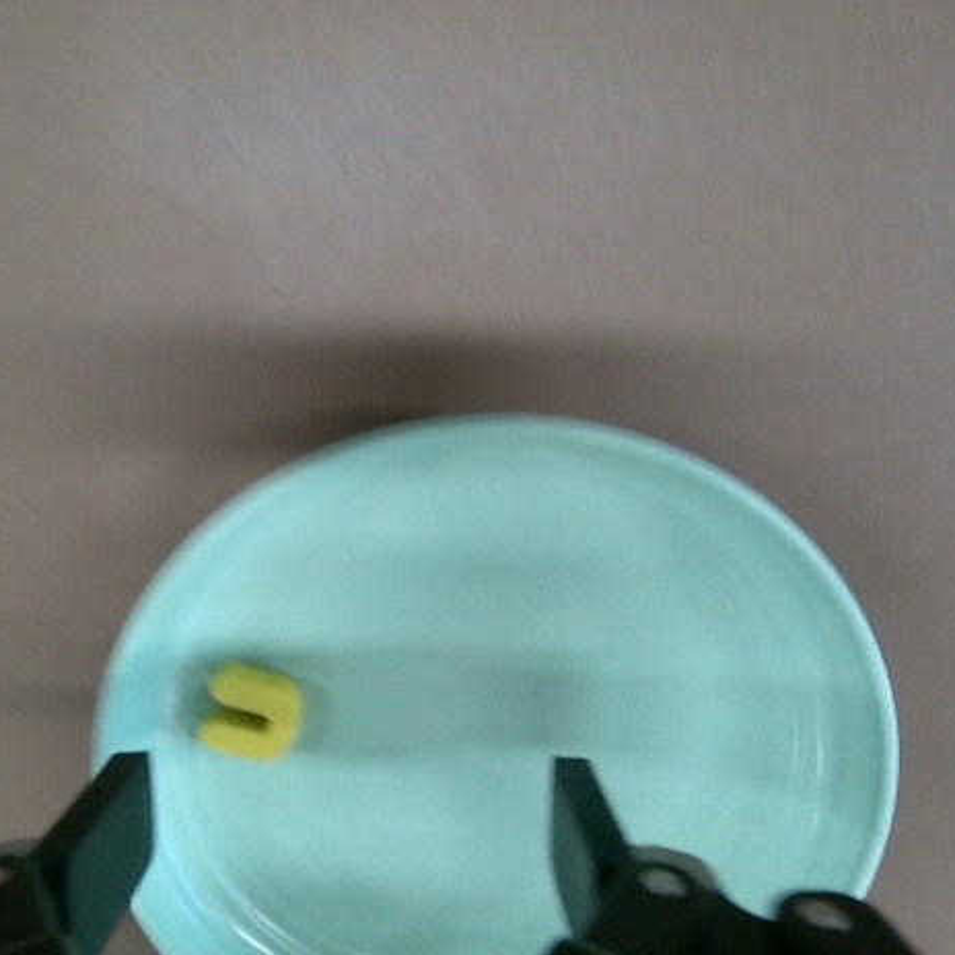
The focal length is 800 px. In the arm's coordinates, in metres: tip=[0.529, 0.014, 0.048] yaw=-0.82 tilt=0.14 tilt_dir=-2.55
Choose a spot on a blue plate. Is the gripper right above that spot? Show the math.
Blue plate: at (494, 595)
Spot straight below the gripper: (372, 670)
Error right in the image ≈ 0.032 m
Error up in the image ≈ 0.021 m
Image right, in the arm's axes = (cos(yaw), sin(yaw)) = (cos(-0.82), sin(-0.82)) = (0.682, -0.731)
Image up, in the arm's axes = (-sin(yaw), cos(yaw)) = (0.731, 0.682)
Move = error right × image right + error up × image up = 0.032 × (0.682, -0.731) + 0.021 × (0.731, 0.682) = (0.037, -0.009) m
Target = tip + move = (0.529, 0.014) + (0.037, -0.009) = (0.566, 0.005) m
Distance to move = √(0.037² + (-0.009)²) = 0.038 m
Lined up (within 0.02 m)? 0.038 ≥ 0.02, so no
